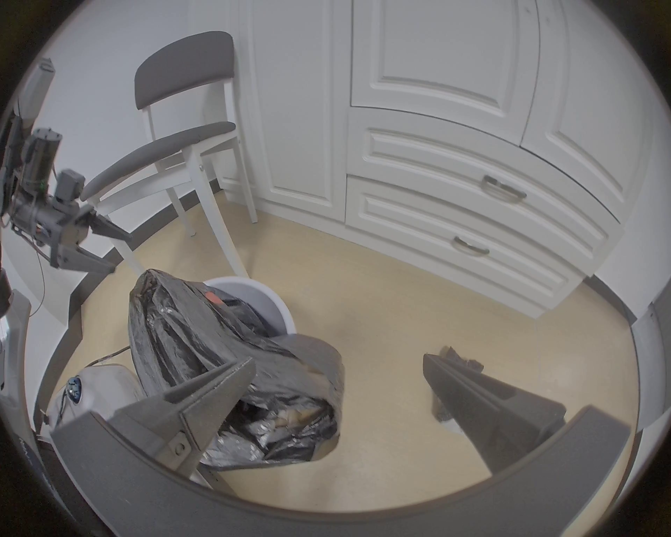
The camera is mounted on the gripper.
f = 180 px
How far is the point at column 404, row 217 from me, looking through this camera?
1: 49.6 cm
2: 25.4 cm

1

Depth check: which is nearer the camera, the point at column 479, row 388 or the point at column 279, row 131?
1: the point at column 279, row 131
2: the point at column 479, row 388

2

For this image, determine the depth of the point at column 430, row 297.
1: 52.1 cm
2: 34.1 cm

1

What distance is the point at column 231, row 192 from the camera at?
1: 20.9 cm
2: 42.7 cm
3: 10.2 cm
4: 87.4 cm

4

